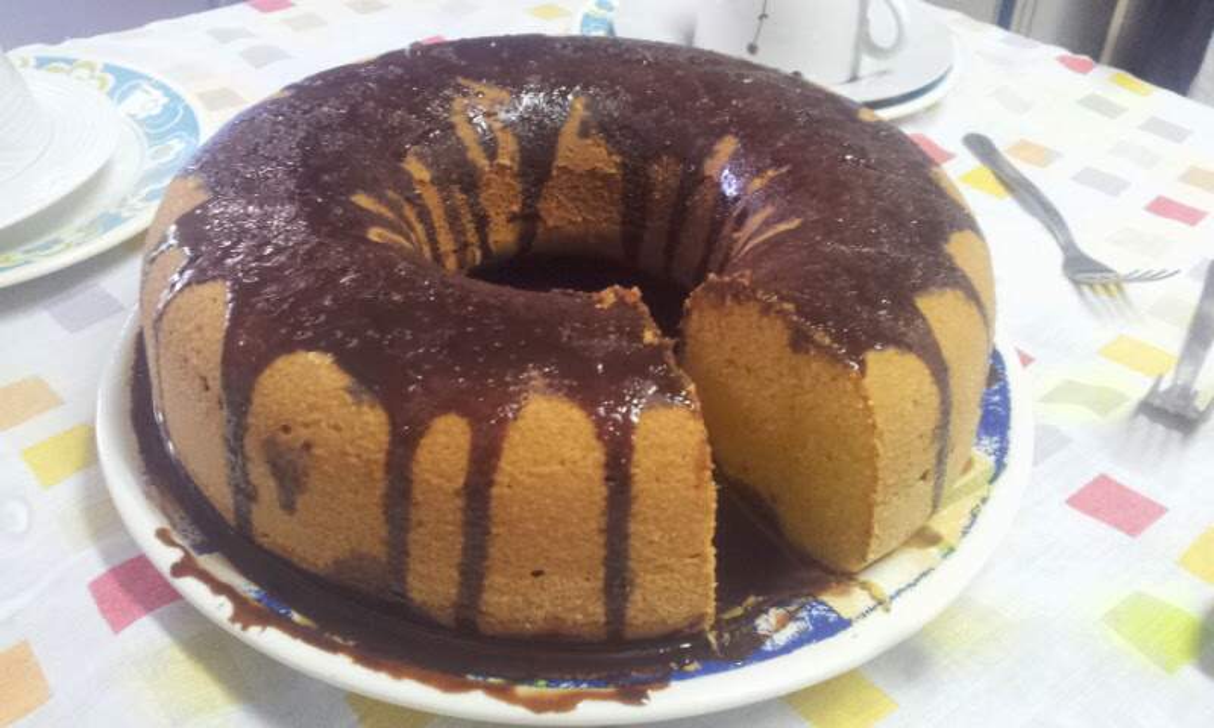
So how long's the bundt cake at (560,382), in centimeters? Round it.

Roughly 24 cm.

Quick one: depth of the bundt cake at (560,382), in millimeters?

Close to 419 mm.

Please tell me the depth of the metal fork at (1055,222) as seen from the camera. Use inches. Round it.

Looks like 25 in.

